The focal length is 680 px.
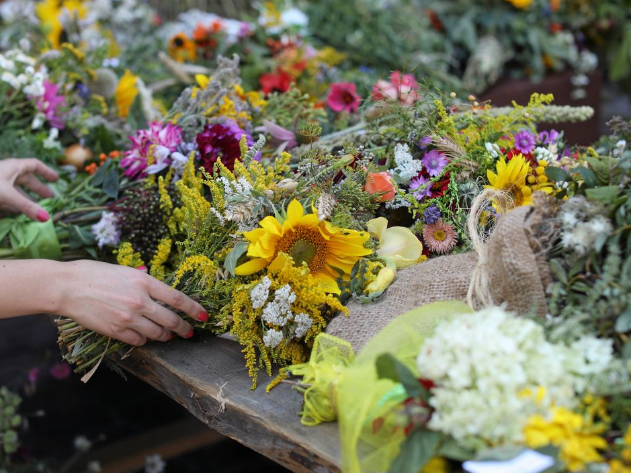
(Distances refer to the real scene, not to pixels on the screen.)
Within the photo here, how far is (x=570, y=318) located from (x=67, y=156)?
51.6 inches

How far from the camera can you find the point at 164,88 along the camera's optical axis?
2070mm

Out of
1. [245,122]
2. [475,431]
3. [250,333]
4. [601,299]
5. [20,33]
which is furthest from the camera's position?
[20,33]

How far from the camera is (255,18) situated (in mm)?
2521

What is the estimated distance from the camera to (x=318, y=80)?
2134 millimetres

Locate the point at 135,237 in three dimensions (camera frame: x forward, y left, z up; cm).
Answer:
(136, 36, 0)

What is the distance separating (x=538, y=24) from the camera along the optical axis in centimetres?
280

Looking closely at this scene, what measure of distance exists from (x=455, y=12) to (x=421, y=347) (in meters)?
2.37

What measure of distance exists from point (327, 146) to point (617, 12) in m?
2.05

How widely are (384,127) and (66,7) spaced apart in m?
1.56

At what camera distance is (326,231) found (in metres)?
1.07

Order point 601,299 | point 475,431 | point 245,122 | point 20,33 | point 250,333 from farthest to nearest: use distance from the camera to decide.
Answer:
point 20,33
point 245,122
point 250,333
point 601,299
point 475,431

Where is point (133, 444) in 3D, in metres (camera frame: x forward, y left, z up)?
(2.21, 0.60, -0.68)

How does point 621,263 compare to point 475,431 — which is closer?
point 475,431

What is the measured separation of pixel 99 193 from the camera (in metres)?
1.58

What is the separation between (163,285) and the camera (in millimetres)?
1119

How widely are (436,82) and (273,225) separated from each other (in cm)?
143

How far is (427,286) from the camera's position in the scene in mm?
1059

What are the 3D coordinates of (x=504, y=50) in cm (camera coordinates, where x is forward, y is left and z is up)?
(275, -77, 76)

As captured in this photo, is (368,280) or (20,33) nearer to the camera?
(368,280)

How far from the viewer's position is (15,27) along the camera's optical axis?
2445 mm

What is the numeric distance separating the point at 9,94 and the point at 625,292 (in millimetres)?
1585

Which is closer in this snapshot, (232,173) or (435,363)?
(435,363)
